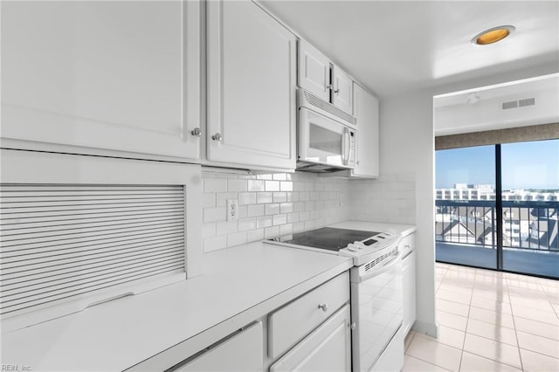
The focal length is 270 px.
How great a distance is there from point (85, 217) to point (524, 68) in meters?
2.95

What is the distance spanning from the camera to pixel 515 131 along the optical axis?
3.88 meters

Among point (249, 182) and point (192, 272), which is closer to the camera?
point (192, 272)

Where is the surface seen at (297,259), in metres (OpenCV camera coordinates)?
(0.09, 0.36, 1.32)

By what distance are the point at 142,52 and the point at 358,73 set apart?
5.78 feet

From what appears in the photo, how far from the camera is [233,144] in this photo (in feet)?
3.85

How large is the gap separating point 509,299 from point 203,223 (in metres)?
3.67

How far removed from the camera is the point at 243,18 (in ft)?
4.03

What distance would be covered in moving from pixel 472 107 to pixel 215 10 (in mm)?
4013

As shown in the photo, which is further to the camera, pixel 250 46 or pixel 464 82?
pixel 464 82

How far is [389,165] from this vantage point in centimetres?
269

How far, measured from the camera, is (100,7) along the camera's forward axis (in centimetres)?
77

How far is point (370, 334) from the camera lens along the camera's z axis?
4.69 ft

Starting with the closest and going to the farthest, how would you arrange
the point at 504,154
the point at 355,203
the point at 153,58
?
the point at 153,58
the point at 355,203
the point at 504,154

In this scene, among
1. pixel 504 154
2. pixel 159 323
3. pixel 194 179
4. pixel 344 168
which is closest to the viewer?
pixel 159 323

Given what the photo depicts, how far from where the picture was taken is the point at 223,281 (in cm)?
101

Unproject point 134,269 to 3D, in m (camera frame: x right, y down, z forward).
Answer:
(-0.49, 0.28, 0.89)

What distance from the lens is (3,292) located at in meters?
0.65

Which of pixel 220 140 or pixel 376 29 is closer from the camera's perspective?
pixel 220 140

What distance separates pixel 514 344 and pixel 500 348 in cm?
18

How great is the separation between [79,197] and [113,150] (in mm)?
168

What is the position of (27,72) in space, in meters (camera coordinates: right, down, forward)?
(-0.61, -0.28, 0.65)

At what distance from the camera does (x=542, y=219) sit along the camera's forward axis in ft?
12.9
